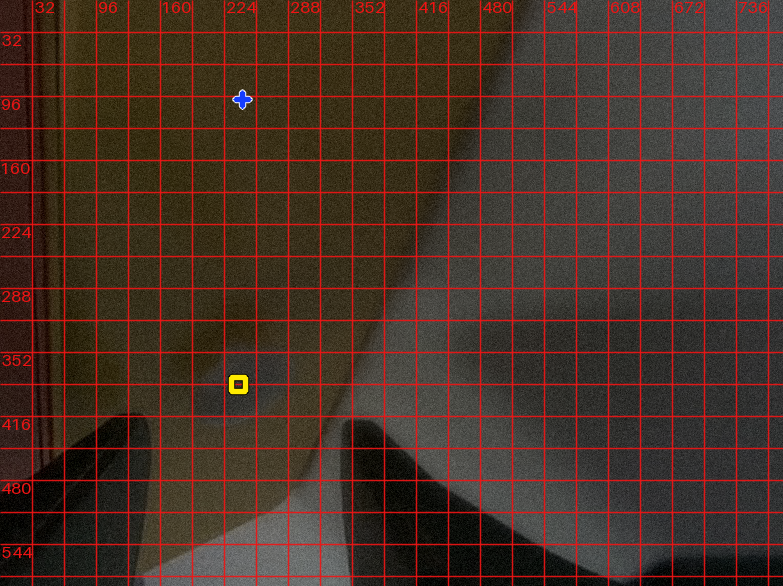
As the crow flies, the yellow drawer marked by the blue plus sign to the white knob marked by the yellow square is 6.4 centimeters.
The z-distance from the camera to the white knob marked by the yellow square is 15.0 centimeters.
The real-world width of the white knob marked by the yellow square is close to 2.1 centimeters.
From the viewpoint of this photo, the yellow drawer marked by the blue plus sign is 9.9 centimeters away.
